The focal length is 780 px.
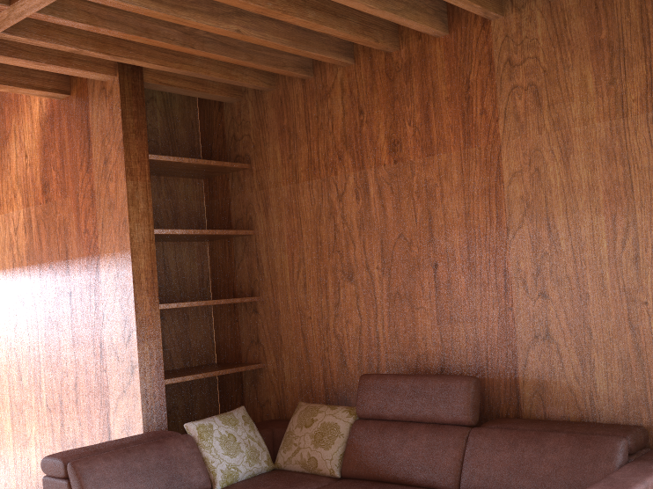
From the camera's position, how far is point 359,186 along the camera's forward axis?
3945mm

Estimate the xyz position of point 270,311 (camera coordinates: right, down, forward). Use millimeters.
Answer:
(-314, 378, 4370)

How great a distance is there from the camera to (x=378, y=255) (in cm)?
387

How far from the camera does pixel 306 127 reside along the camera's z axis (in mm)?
4179

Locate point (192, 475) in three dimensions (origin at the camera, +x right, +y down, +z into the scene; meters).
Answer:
(-0.60, 1.03, 3.44)

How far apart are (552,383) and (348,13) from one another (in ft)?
6.03

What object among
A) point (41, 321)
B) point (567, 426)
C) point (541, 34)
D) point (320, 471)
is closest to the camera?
point (567, 426)

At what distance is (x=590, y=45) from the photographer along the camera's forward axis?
3.16 meters

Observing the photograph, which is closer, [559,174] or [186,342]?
[559,174]

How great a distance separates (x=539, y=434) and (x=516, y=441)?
94mm

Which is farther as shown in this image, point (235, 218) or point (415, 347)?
point (235, 218)

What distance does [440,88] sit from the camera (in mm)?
3626

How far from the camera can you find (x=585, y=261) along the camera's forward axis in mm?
3170

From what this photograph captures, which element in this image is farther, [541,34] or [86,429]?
[86,429]

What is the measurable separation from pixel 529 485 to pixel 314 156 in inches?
79.8

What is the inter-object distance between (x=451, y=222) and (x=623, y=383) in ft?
3.36

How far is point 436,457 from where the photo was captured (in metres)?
3.23

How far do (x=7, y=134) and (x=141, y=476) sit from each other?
236 cm

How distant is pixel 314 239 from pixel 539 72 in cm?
145

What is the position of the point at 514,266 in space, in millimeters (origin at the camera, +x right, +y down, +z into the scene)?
(815, 98, 3381)

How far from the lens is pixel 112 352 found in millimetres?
3923

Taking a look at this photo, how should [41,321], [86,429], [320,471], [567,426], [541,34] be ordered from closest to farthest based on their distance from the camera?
[567,426]
[541,34]
[320,471]
[86,429]
[41,321]

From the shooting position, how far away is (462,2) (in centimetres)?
320
